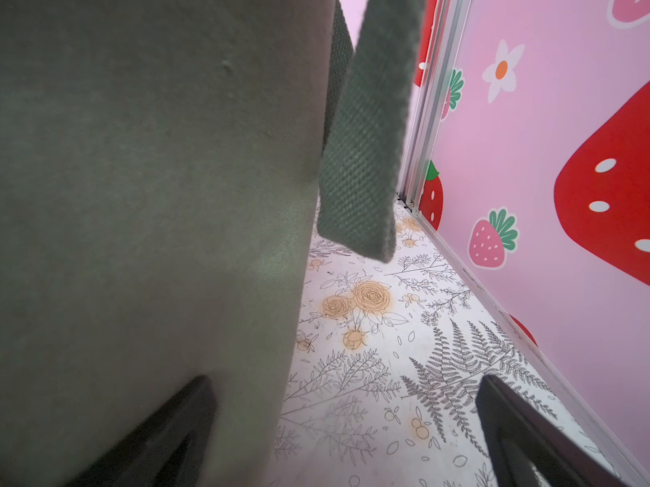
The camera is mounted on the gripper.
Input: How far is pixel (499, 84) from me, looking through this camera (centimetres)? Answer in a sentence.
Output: In camera coordinates, pixel (499, 84) has a depth of 32.0 centimetres.
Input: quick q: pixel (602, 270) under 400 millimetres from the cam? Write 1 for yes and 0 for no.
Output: 1
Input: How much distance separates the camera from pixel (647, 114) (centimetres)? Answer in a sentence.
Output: Pixel (647, 114) lies at roughly 18.9 centimetres from the camera.
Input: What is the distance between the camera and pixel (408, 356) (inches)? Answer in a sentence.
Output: In this image, the depth of pixel (408, 356) is roughly 9.4 inches.
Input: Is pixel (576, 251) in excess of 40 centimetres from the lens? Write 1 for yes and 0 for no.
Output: 0
